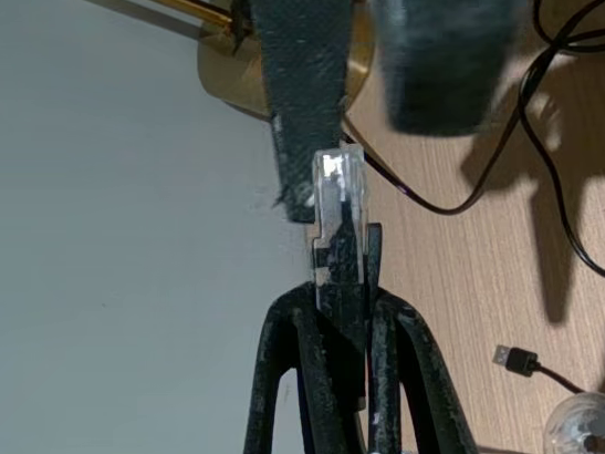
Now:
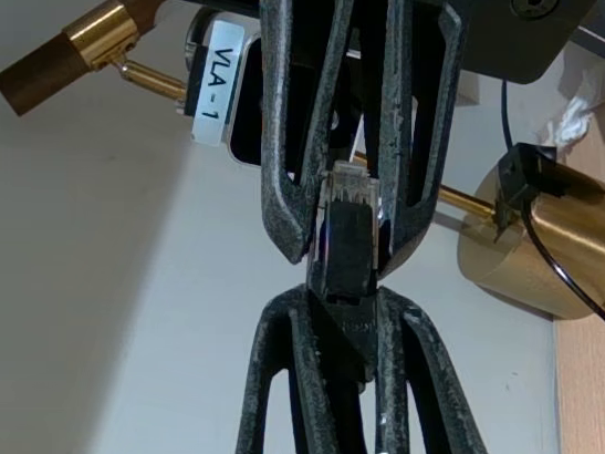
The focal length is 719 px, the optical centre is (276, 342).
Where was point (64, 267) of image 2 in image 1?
out of view
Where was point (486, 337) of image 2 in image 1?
[232, 155]
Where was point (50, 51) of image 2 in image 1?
out of view
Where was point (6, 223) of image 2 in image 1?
out of view
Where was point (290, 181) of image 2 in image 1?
moved
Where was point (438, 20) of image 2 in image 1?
moved
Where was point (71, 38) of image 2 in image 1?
out of view
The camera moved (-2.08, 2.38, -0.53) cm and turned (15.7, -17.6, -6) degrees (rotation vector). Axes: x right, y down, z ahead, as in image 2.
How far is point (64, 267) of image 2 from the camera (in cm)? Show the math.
Match in image 1: out of view, so can't triangulate
Estimated depth ≈ 55.3 cm
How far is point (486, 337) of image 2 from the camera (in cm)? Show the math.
Match in image 1: (232, 155)
Lens distortion: small
Without the rotation = (232, 155) rotated by (-15.7, 17.6, 6) degrees = (465, 363)
Parallax in y = 363 - 337 = 26 px
Pixels from centre = 363 - 342 = 21 px
Depth = (focal length × move down - pixels from centre × move ahead) / parallax = (719 × 2.38 - 21 × (-0.53)) / 26 = (1711.22 - (-11.13)) / 26 = 1722.35 / 26 = 66.2 cm
